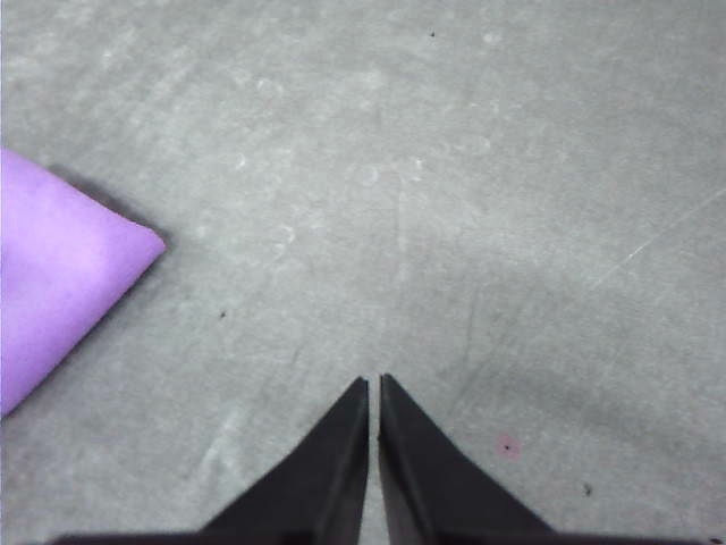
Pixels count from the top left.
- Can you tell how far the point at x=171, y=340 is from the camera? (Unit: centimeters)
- 27.2 centimeters
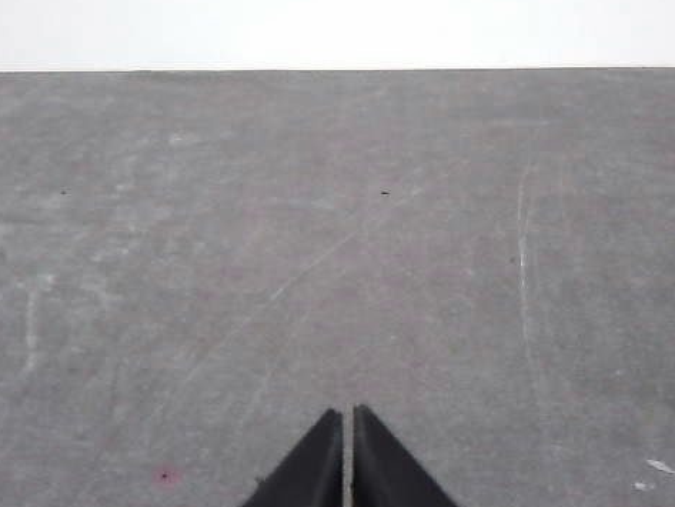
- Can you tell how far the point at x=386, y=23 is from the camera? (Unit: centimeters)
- 67.2 centimeters
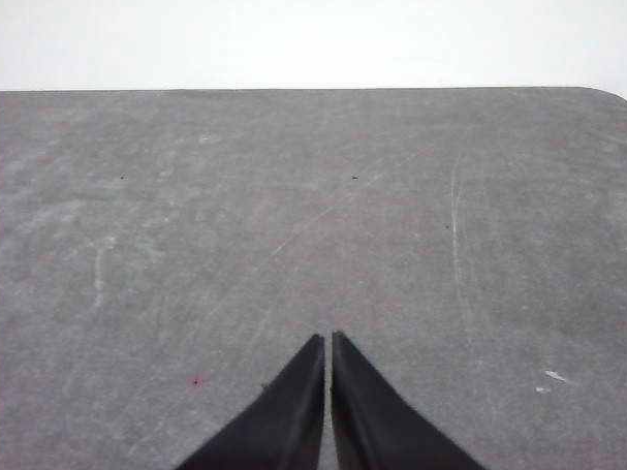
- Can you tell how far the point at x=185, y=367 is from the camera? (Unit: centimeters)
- 26.3 centimeters
